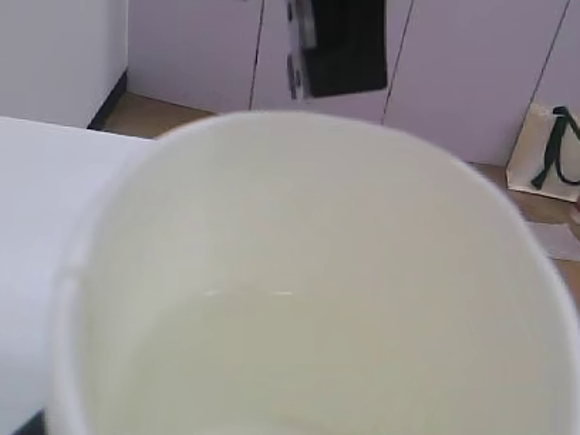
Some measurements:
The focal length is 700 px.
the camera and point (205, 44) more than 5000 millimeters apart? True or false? false
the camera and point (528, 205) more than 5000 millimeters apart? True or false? false
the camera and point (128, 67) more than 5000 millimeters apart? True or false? false
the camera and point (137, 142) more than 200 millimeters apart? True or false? true
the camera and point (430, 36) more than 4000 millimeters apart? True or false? false
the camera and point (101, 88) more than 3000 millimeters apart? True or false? false
